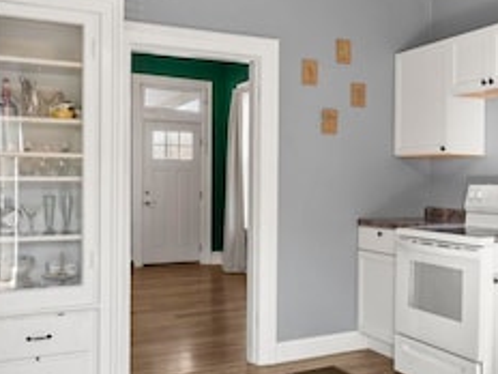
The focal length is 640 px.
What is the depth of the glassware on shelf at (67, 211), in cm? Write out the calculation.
Edges: (67, 192), (68, 234)
Physical size ≈ 22.9 cm
Apparent size = √((68 − 67)² + (234 − 192)²) = 42 px
Distance = focal length × physical size / apparent size = 640 × 22.9 / 42 = 349.0 cm
